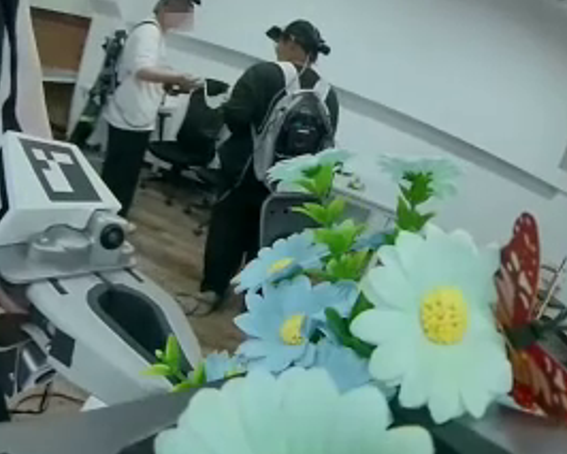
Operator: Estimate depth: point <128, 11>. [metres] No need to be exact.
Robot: 2.84 metres.
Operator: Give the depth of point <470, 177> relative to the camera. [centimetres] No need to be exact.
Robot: 288 centimetres.
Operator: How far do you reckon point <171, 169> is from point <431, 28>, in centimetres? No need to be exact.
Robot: 292 centimetres.
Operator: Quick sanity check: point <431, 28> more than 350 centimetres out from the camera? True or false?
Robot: False.
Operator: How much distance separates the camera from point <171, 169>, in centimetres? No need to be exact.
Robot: 328 centimetres.
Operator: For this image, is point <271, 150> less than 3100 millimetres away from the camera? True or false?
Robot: True.
